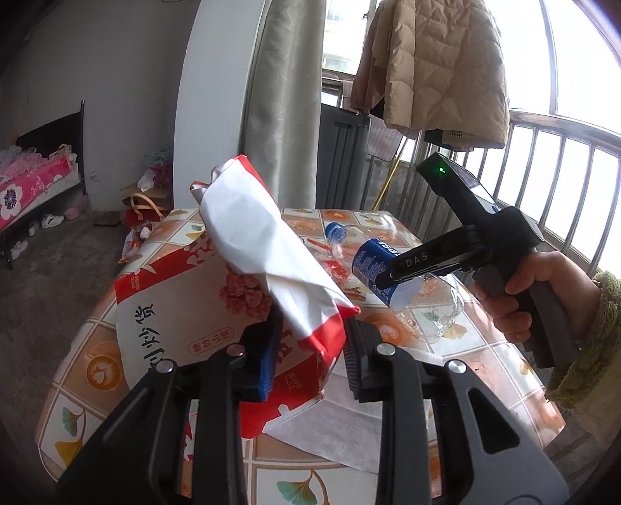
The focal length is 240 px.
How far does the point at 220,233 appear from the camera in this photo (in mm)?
79

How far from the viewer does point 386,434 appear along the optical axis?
44 mm

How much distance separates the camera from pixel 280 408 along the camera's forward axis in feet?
0.328

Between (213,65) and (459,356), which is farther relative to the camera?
(213,65)

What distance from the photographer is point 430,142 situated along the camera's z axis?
91.4cm

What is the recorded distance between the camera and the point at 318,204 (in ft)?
3.438

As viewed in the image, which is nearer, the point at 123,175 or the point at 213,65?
the point at 213,65

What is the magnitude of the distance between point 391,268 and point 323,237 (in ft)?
0.944

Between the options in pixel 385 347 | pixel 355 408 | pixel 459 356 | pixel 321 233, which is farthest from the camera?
pixel 321 233

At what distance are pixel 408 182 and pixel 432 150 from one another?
1.053ft

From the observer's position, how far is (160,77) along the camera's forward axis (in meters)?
1.077

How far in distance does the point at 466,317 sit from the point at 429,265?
0.691ft

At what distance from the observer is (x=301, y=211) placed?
604 millimetres

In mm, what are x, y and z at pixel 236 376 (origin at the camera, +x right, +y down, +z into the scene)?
(-24, 42, 66)

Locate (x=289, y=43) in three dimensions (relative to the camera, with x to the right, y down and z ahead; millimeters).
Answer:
(-82, -782, 665)

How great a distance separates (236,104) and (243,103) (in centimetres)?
3.0

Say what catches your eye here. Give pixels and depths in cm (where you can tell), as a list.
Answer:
- railing (563,187)
- bed (35,187)
- bottle (373,264): 28.2 cm
- white tissue (330,431): 15.0 cm

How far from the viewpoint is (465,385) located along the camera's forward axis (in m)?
0.052
